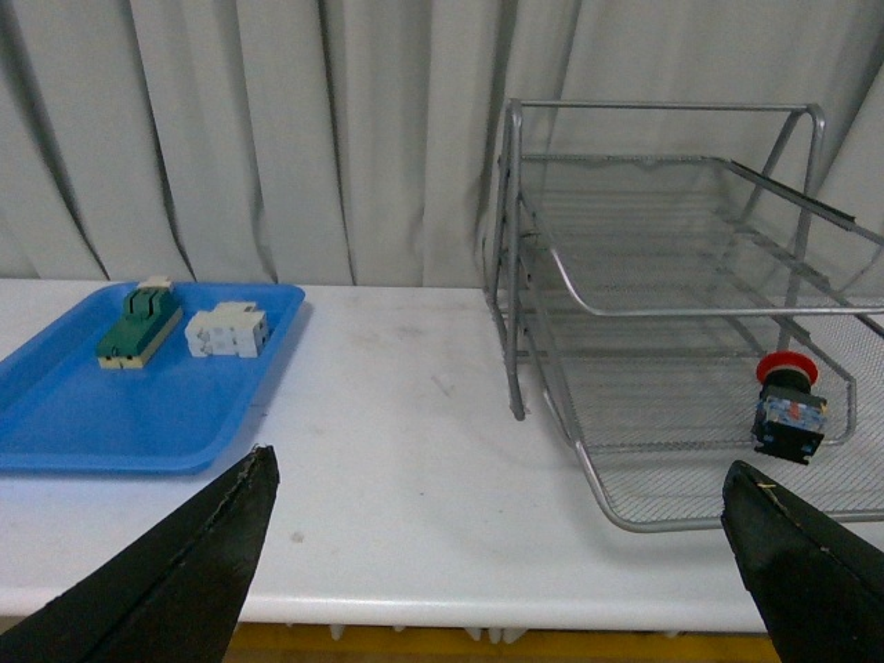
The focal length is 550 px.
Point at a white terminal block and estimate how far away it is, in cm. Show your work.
Position in the image: (235, 328)
Endpoints: (185, 329), (267, 329)
Span in pixels = 267 - 185 = 82 px
True span: about 8.2 cm
Distance = focal length * true span / span in pixels = 550 * 8.2 / 82 = 55.0 cm
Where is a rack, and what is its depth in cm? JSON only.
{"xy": [756, 254], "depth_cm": 65.1}
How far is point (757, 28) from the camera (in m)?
0.564
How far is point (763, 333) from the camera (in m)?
0.622
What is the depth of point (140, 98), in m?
0.599
